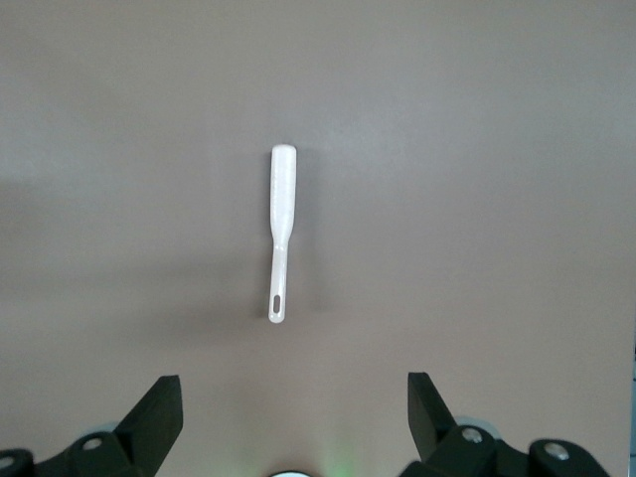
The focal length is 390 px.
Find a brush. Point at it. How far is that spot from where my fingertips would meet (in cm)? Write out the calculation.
Where the fingertips would meet: pixel (295, 380), depth ≈ 16.4 cm
Brush: pixel (280, 228), depth ≈ 60.6 cm
Ahead = object depth - fingertip depth = 60.6 - 16.4 = 44.2 cm
Right of the fingertips ≈ -5.2 cm
Down from the fingertips ≈ -7.9 cm
Distance = √(ahead² + right² + down²) = √(44.2² + (-5.2)² + (-7.9)²) = 45.2 cm
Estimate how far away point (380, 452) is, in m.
0.723
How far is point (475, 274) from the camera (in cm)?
68.2
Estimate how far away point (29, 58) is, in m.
0.601
